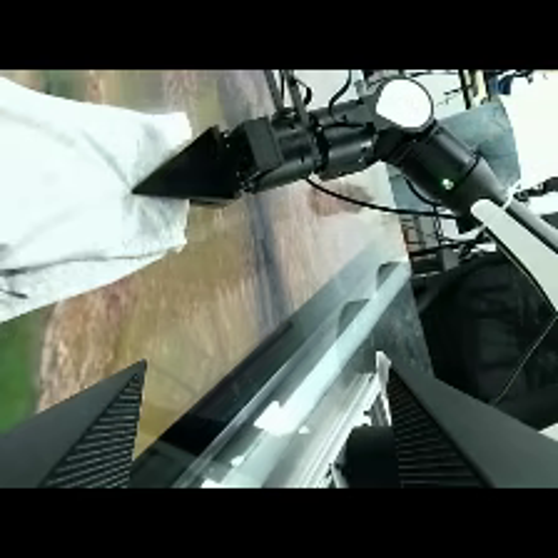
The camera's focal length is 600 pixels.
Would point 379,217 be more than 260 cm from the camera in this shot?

Nope

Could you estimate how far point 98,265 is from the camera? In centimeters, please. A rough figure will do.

45 cm

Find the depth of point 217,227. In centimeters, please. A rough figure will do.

61 cm

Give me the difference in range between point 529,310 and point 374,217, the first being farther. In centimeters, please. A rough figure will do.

54 cm

